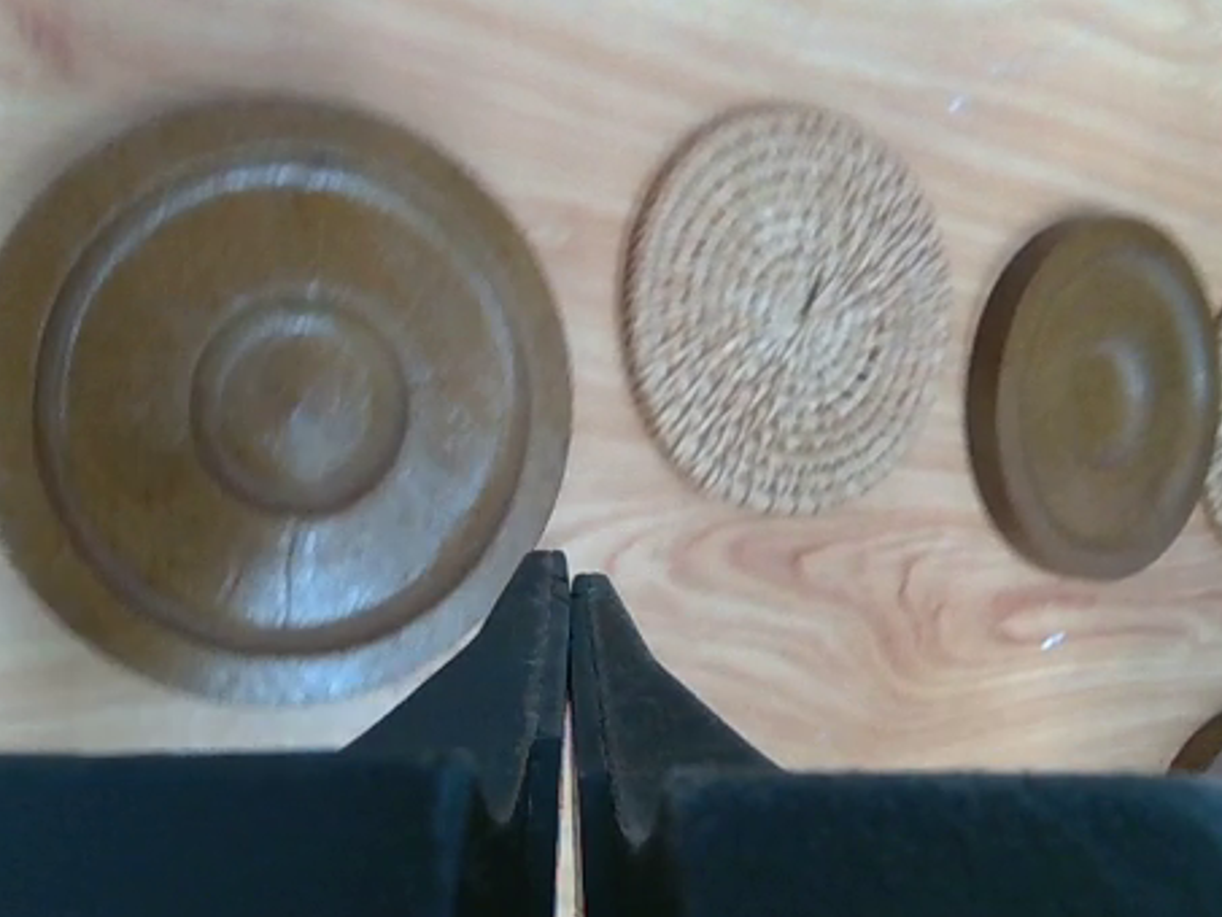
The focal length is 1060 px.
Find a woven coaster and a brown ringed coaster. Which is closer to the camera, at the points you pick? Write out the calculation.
Woven coaster: at (786, 298), depth ≈ 25.2 cm
Brown ringed coaster: at (271, 403), depth ≈ 18.9 cm
Compare the depths: 18.9 < 25.2
Answer: brown ringed coaster
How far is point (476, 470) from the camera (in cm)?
21.0
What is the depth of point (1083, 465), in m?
0.309
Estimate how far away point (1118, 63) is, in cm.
31.9
